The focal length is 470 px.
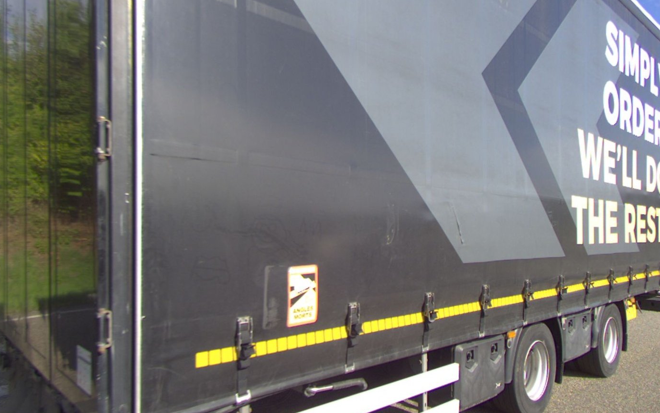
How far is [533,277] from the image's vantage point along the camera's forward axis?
3.56 metres

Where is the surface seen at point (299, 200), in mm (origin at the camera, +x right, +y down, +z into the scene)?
(-136, -22, 2079)

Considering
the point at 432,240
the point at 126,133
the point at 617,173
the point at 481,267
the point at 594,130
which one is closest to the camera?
the point at 126,133

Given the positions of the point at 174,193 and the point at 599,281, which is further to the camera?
the point at 599,281

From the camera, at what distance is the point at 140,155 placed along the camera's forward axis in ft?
5.04

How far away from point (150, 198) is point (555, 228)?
10.8 ft

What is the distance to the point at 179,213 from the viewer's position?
165 centimetres

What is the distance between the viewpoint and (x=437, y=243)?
2.73 meters

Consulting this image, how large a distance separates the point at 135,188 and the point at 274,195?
49 cm

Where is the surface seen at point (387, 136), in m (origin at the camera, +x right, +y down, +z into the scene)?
(0.29, -0.34, 2.48)

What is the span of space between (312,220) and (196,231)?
537mm

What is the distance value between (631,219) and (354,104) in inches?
174

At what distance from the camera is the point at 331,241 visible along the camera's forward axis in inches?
83.2

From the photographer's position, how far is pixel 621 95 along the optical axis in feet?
16.5

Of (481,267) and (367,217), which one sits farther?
(481,267)

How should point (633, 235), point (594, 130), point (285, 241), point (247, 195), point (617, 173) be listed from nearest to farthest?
point (247, 195) → point (285, 241) → point (594, 130) → point (617, 173) → point (633, 235)

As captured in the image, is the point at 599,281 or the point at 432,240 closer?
the point at 432,240

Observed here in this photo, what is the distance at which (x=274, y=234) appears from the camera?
189 centimetres

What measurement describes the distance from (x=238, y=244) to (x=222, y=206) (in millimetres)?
158

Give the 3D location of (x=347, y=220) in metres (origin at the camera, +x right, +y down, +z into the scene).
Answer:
(0.08, 0.07, 2.30)

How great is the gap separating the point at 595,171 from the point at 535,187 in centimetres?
124

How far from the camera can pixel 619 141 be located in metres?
4.90

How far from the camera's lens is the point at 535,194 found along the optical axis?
11.7 ft
